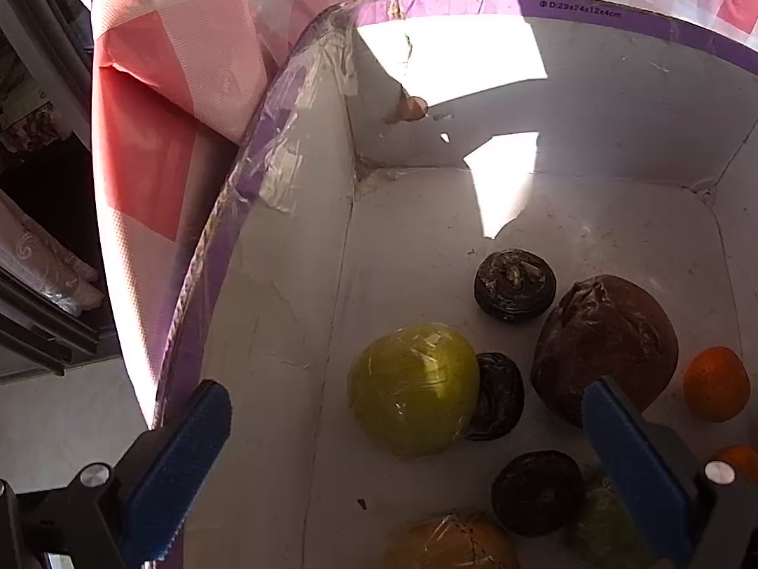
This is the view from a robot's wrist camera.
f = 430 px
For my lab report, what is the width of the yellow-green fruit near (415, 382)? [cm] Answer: 5.7 cm.
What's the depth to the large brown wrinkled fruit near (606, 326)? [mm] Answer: 158 mm.
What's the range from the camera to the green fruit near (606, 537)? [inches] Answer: 5.6 in.
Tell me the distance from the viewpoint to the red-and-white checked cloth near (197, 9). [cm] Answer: 10.4 cm.
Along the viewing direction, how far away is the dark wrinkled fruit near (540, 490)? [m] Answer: 0.159 m.
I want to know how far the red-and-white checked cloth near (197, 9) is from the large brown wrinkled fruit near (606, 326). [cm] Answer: 18.4 cm.
